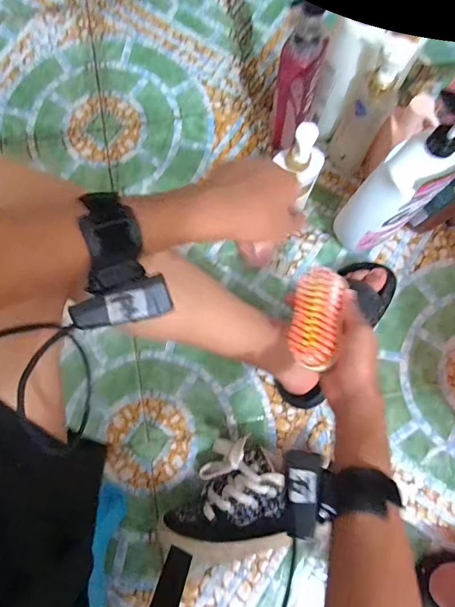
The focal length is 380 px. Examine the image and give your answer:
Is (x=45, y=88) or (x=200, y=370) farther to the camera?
(x=45, y=88)

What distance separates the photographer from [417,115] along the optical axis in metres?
0.568

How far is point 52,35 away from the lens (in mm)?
786

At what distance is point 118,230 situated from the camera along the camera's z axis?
247mm

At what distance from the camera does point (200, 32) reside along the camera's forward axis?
0.794 meters

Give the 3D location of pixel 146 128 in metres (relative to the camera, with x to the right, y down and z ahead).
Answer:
(-0.159, -0.342, 0.749)

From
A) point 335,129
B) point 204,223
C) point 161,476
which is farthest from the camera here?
point 335,129

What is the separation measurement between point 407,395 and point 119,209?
0.594 m

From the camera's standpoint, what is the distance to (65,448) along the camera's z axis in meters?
0.443

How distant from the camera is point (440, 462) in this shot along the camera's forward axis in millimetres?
626

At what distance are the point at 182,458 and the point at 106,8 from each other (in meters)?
0.910

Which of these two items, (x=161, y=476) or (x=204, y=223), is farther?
(x=161, y=476)

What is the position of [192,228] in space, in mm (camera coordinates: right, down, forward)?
(-26, -54, 278)

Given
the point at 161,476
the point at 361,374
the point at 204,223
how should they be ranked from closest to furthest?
the point at 204,223 → the point at 361,374 → the point at 161,476

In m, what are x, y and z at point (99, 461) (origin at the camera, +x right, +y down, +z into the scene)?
(-0.154, 0.191, 0.461)

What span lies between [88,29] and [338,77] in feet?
1.772

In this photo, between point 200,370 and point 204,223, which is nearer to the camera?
point 204,223

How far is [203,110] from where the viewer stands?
29.85 inches

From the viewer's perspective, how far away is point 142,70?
0.775 m

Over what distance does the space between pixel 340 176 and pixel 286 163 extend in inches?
8.44

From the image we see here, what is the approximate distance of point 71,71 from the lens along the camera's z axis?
0.765 meters

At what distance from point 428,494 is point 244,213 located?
0.589m

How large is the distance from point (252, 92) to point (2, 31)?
53.0 cm
